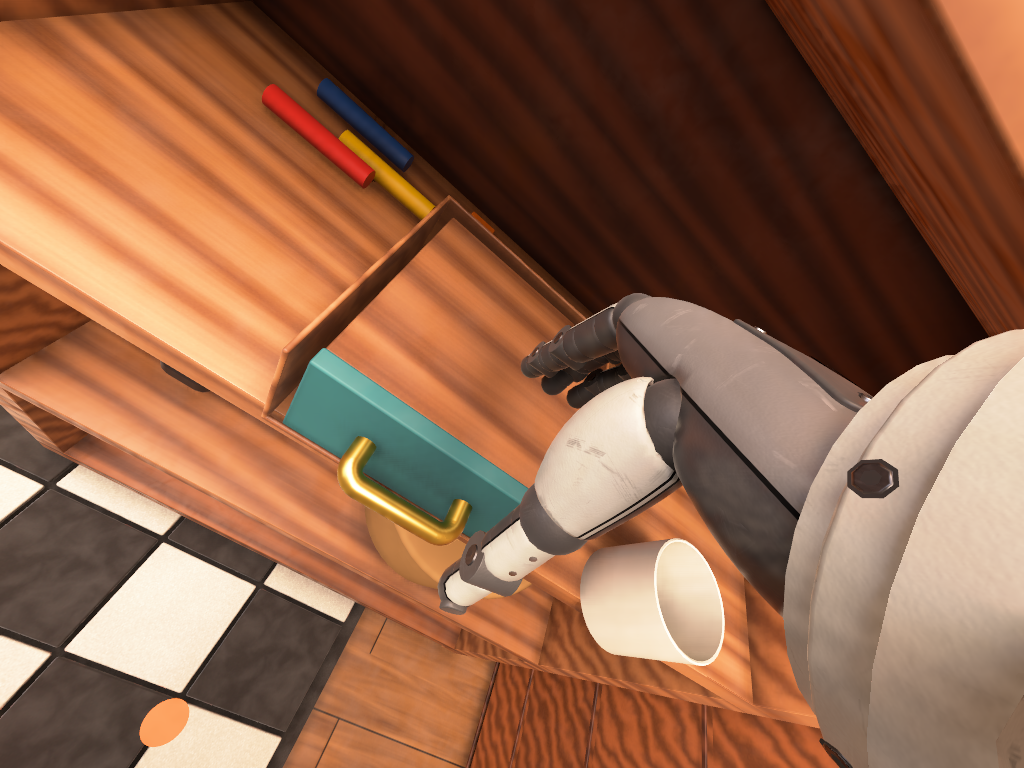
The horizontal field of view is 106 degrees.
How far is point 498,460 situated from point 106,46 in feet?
1.613

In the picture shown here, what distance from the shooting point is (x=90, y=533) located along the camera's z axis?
2.524ft

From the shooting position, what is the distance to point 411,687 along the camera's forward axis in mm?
1001

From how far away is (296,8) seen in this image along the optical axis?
0.451 meters

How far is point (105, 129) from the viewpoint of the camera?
307 millimetres

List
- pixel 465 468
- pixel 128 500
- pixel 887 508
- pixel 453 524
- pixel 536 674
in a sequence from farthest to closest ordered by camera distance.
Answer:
pixel 536 674, pixel 128 500, pixel 453 524, pixel 465 468, pixel 887 508

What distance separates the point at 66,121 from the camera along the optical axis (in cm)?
29.3

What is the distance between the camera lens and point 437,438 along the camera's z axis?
244 millimetres

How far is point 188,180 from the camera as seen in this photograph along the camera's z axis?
12.94 inches

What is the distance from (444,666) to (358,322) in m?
1.161

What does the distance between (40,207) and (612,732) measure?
1.073 m

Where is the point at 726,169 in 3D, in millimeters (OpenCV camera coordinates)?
(239, -239, 431)

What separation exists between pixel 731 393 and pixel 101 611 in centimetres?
114.7

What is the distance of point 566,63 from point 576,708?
1.140m

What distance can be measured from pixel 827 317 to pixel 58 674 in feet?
4.489

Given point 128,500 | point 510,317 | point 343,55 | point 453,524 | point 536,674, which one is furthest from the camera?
point 536,674

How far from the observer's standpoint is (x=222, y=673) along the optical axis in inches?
31.34

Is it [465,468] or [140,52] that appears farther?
[140,52]

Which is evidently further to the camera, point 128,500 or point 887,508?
point 128,500

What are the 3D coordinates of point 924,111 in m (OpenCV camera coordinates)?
(0.122, -0.081, 0.114)

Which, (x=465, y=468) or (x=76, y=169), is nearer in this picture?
(x=465, y=468)

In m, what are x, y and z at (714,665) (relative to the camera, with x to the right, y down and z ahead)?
(0.240, 0.334, 0.457)

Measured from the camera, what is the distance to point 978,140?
0.090m
